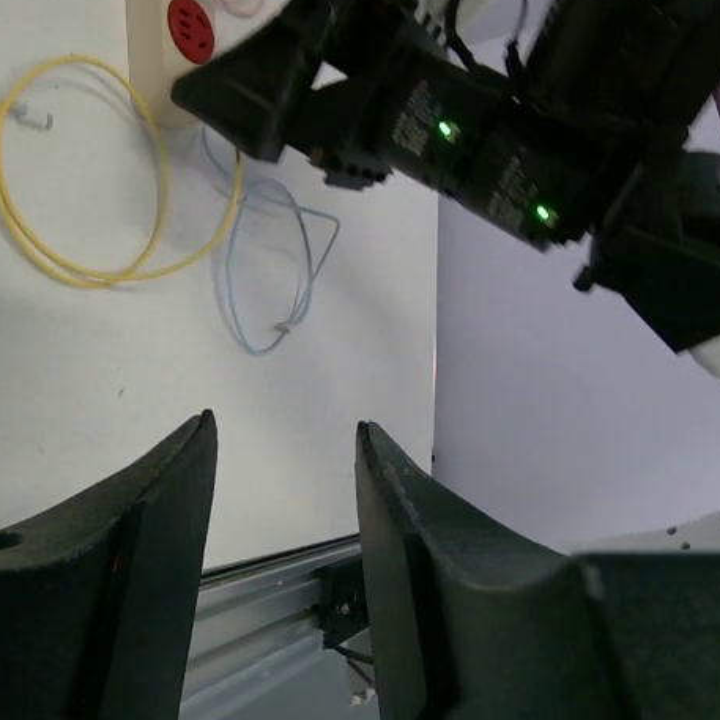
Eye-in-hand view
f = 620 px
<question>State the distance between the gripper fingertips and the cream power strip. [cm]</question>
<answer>29.6 cm</answer>
